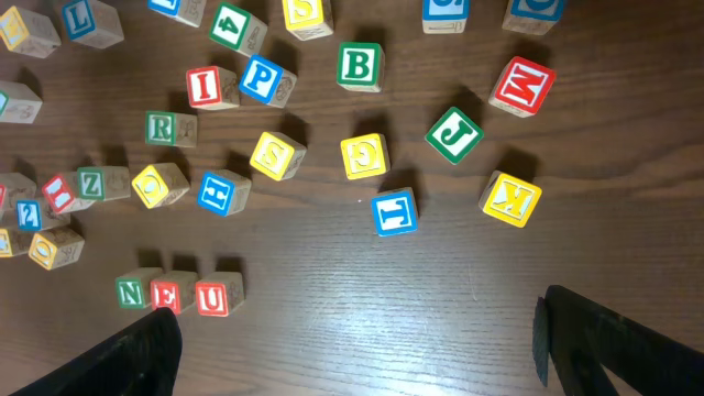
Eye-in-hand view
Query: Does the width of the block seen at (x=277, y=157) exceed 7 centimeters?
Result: no
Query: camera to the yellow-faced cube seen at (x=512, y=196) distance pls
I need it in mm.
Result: 245 millimeters
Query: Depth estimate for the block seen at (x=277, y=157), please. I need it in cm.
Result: 28.2 centimeters
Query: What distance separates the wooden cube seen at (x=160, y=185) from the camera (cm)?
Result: 31.1 centimeters
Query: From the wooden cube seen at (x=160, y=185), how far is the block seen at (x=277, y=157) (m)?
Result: 0.115 meters
